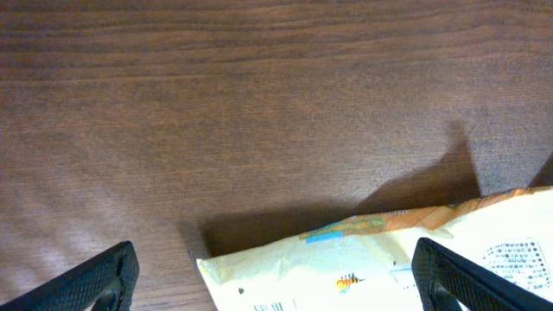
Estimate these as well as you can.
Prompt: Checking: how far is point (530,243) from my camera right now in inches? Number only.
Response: 6.1

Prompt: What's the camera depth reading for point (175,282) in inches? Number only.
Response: 7.5

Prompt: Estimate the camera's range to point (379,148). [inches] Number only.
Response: 6.6

